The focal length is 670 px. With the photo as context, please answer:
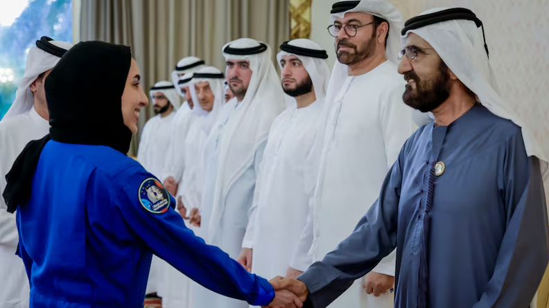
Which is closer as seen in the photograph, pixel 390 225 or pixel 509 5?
pixel 390 225

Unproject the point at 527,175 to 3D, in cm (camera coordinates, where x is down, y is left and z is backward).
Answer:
(6, -76, -200)

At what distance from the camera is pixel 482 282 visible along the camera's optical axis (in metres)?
2.07

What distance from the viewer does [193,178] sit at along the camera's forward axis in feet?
20.3

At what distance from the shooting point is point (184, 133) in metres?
6.86

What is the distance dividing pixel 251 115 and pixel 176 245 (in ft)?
8.37

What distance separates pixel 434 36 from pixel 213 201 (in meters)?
2.57

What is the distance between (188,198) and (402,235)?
405 centimetres

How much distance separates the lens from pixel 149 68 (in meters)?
9.51

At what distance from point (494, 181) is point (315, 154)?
58.3 inches

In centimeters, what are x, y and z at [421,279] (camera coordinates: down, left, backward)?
(41, -47, -215)

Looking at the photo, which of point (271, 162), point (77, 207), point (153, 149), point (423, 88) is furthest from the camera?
point (153, 149)

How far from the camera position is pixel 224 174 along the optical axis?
4426 millimetres

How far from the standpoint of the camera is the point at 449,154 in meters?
2.18

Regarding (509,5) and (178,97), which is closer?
(509,5)

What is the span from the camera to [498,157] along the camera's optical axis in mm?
2059

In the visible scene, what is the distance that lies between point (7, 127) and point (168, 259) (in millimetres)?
1428

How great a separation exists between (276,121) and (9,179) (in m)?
2.21

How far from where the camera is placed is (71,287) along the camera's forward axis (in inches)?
73.4

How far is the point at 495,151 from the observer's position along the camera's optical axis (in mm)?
2066

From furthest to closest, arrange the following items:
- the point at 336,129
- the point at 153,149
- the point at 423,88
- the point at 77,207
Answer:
the point at 153,149, the point at 336,129, the point at 423,88, the point at 77,207

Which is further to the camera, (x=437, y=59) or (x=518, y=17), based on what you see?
(x=518, y=17)

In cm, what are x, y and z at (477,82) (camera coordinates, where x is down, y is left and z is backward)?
(-23, -66, -216)
